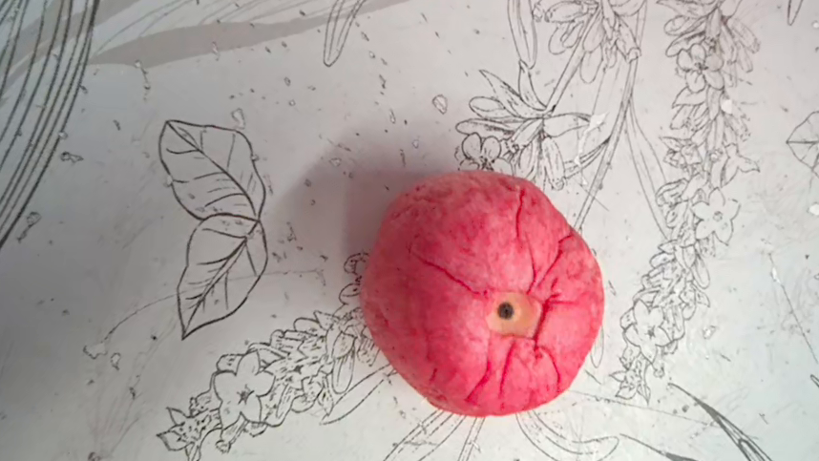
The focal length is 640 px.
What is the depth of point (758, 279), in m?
0.255
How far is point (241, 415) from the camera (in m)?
0.205
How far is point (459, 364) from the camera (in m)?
0.166
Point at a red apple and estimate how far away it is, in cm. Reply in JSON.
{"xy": [484, 275], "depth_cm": 16.6}
